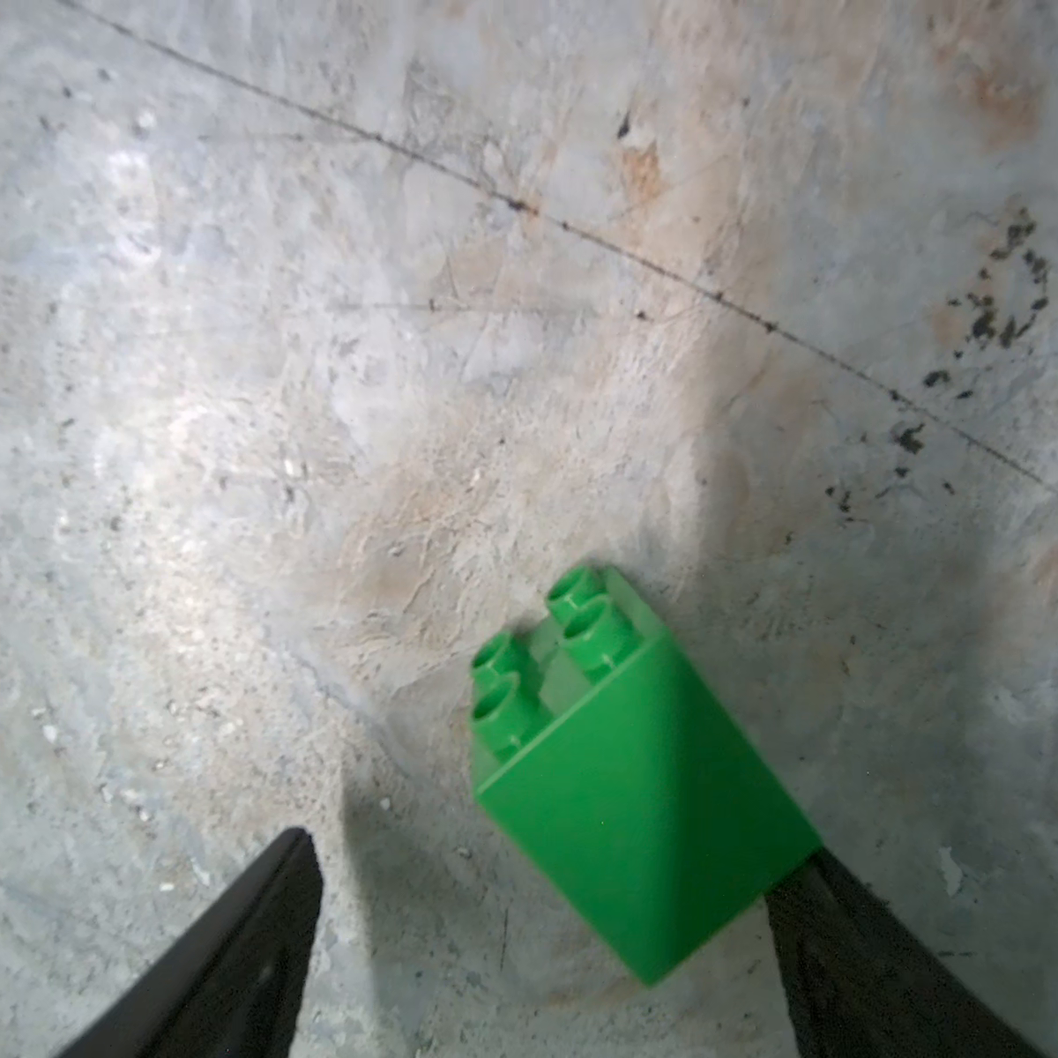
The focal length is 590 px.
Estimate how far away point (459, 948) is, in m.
0.116
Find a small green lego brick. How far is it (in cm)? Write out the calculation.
Location: (622, 780)
Opposite edges: (523, 850), (713, 695)
Size in the image = √((713 − 523)² + (850 − 695)²) = 245 px
Actual size ≈ 3.2 cm
Distance from the camera = focal length × actual size / size in the image = 590 × 3.2 / 245 = 7.7 cm
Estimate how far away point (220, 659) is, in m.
0.101
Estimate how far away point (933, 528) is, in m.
0.111
